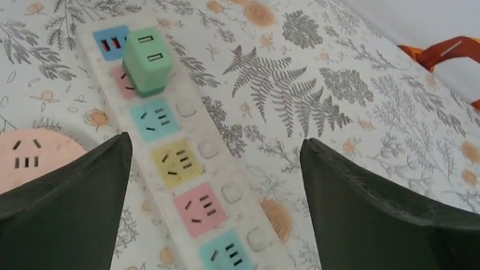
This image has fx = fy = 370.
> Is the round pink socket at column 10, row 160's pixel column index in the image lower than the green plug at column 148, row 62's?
Yes
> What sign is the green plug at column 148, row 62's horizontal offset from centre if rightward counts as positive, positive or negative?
Negative
